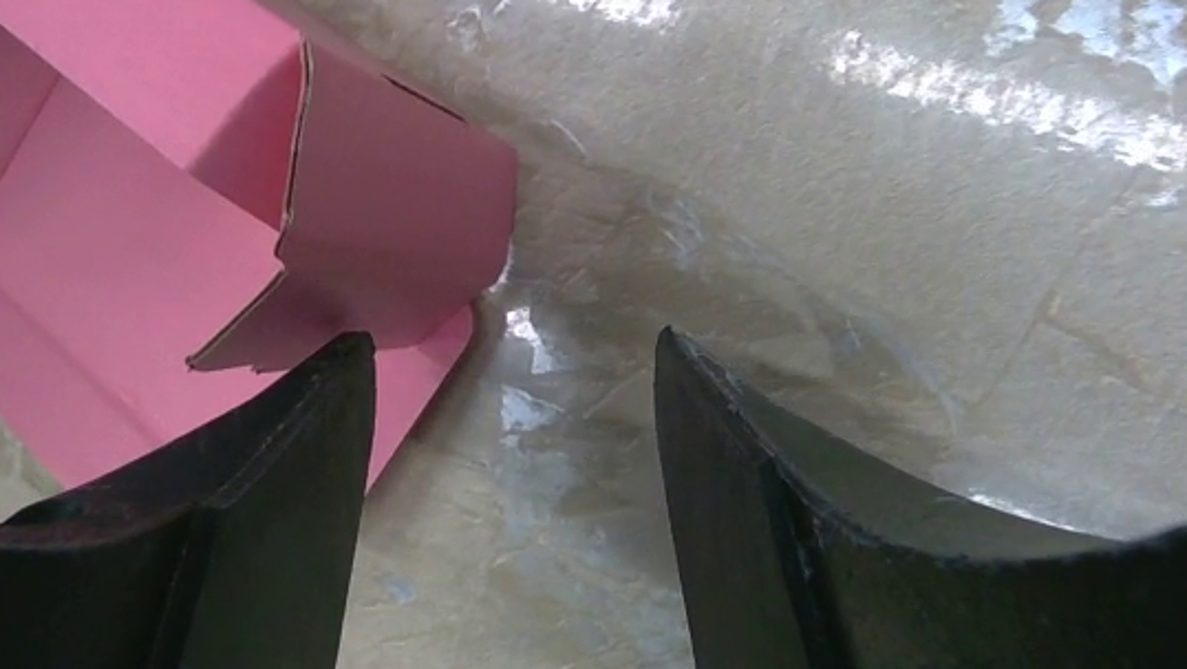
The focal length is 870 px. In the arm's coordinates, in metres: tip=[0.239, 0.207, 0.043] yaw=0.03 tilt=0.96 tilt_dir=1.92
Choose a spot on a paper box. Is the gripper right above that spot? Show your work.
Paper box: at (120, 296)
Going straight down, the gripper lands at: (577, 334)
Error right in the picture ≈ -0.126 m
Error up in the picture ≈ 0.006 m
Picture right, in the arm's axes = (cos(yaw), sin(yaw)) = (cos(0.03), sin(0.03)) = (1.000, 0.030)
Picture up, in the arm's axes = (-sin(yaw), cos(yaw)) = (-0.030, 1.000)
Move = error right · picture right + error up · picture up = -0.126 · (1.000, 0.030) + 0.006 · (-0.030, 1.000) = (-0.126, 0.002) m
Target = tip + move = (0.239, 0.207) + (-0.126, 0.002) = (0.113, 0.209) m
Length of the move = √((-0.126)² + 0.002²) = 0.126 m
Lined up (within 0.02 m)? 0.126 ≥ 0.02, so no
